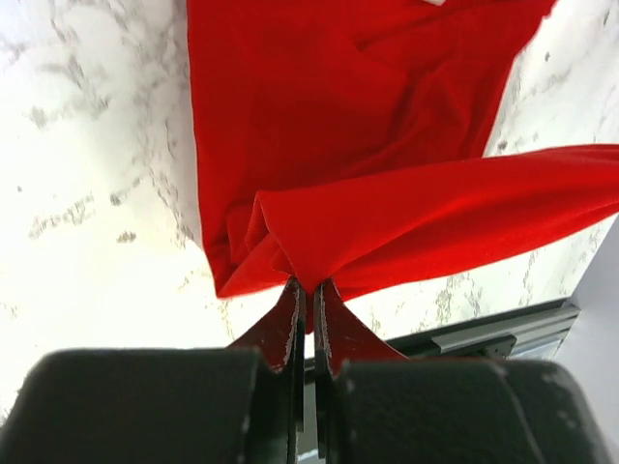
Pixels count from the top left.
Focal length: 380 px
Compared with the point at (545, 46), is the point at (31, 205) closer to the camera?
Yes
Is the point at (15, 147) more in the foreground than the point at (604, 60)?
Yes
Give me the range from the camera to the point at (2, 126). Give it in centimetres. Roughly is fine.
18
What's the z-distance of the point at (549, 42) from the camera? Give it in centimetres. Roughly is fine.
33
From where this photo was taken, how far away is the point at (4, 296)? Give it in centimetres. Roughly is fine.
21
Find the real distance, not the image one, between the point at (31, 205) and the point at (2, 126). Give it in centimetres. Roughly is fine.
4
